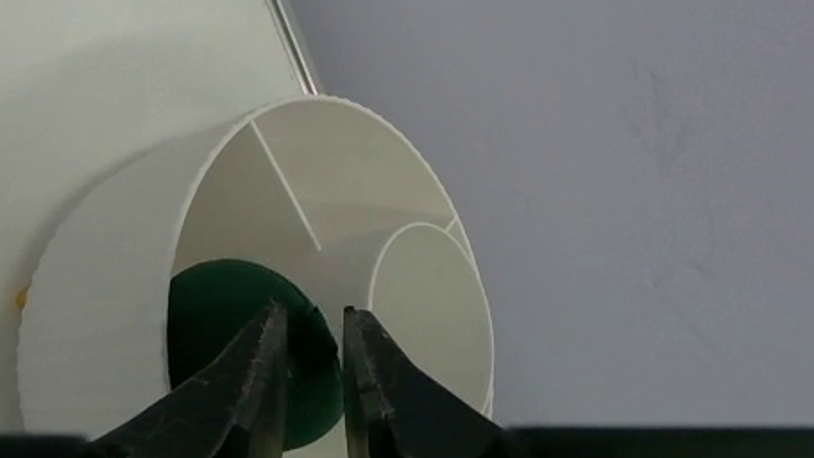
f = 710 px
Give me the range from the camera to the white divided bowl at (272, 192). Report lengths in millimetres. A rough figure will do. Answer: about 200 mm
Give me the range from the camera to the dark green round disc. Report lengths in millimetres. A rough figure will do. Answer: about 165 mm
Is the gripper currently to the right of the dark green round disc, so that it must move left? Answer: yes
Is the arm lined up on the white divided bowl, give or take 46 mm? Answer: yes
